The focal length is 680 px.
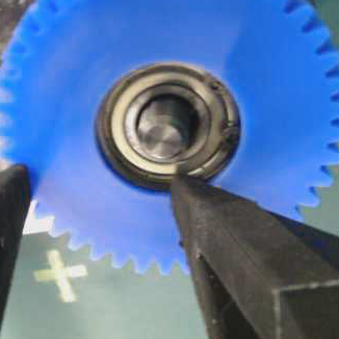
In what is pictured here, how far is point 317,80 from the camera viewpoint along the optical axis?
6.22 inches

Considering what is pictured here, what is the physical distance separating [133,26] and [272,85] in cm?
3.5

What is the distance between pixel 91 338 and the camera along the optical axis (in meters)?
0.293

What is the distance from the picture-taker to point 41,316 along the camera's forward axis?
11.35 inches

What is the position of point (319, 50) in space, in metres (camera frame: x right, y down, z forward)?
(0.034, -0.027, 0.157)

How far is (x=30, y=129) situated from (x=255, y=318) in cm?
7.6

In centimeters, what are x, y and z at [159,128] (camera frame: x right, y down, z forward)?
(-0.2, -1.0, 16.0)

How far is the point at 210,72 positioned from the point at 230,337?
0.061 metres

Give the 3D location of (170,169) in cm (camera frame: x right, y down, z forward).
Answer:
(0.0, 0.0, 16.8)

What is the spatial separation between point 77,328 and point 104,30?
17.4 cm

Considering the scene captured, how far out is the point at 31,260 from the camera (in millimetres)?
274

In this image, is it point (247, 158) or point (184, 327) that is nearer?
point (247, 158)

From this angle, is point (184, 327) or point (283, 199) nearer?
point (283, 199)

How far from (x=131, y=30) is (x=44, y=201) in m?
0.047

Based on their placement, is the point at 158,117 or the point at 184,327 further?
the point at 184,327

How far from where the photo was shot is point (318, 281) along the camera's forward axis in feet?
0.297

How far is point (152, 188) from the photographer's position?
6.54 inches

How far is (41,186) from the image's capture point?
163 millimetres

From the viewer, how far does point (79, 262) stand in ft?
0.897

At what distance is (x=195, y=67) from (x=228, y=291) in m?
0.057

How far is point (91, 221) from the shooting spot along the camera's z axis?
0.551 feet
